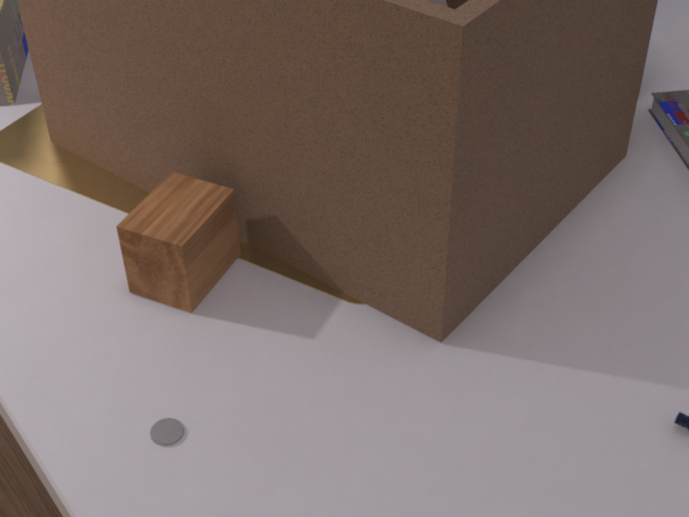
the coin at pixel (167, 432) range from camera - 59.0 cm
the block at pixel (180, 241) range from camera - 63.5 cm
the coin at pixel (167, 432) → the block at pixel (180, 241) length - 12.0 cm
depth to the point at (106, 104) - 74.3 cm
camera depth of the point at (130, 239) - 64.9 cm
farther target (the point at (647, 15), the point at (114, 468)) - the point at (647, 15)
the point at (356, 3) depth - 53.8 cm
the point at (288, 126) range from camera - 62.6 cm
